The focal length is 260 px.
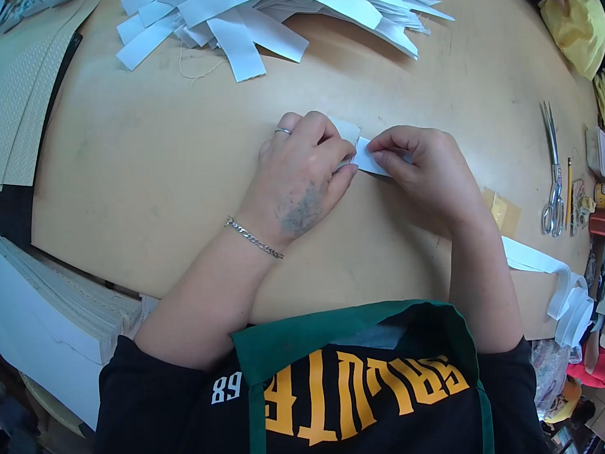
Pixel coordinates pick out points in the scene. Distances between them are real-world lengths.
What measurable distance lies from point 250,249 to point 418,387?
0.582 feet

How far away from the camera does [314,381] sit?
0.561ft

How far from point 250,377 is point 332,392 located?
6.7 cm

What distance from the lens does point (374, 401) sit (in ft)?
0.54

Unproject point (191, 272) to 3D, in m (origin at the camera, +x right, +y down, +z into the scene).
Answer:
(-0.099, 0.040, 0.210)

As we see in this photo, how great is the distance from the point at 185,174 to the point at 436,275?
0.983 ft

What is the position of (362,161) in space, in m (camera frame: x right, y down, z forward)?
(0.059, -0.065, 0.243)

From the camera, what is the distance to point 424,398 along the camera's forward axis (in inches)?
5.81

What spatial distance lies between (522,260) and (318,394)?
37.1 centimetres

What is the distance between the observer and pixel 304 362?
0.18 m

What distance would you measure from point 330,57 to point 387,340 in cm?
32.3

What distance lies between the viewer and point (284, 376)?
16.7 cm

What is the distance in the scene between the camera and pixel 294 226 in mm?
197

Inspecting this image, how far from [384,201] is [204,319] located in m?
0.21

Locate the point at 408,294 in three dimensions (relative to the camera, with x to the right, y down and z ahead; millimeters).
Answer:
(121, 77, 269)

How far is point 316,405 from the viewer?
153 mm

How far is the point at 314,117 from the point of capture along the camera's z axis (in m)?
0.19

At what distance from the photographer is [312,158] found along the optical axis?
182mm
